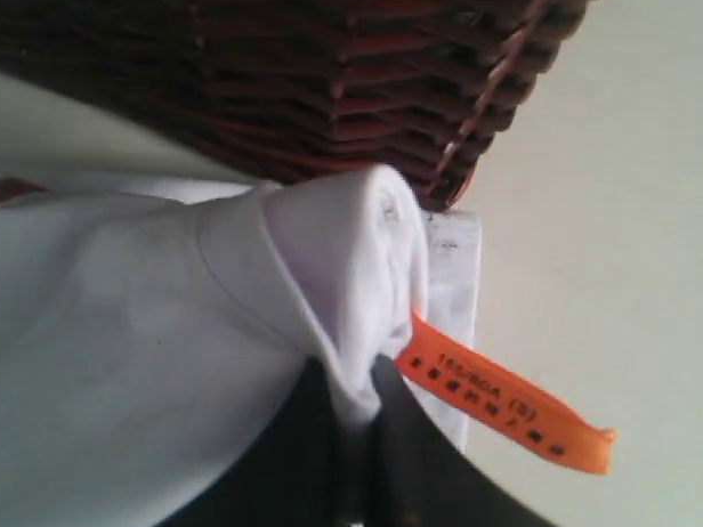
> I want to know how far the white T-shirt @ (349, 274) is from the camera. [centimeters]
Approximately 11 centimeters.
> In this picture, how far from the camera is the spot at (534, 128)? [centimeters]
The spot at (534, 128) sits about 26 centimeters away.
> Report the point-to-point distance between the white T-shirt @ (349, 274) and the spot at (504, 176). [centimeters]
Looks like 16 centimeters.
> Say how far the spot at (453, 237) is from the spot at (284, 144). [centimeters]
The distance is about 8 centimeters.
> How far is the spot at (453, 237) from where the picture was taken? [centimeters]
24 centimeters, roughly.
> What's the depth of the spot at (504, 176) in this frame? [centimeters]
It's about 25 centimeters away.
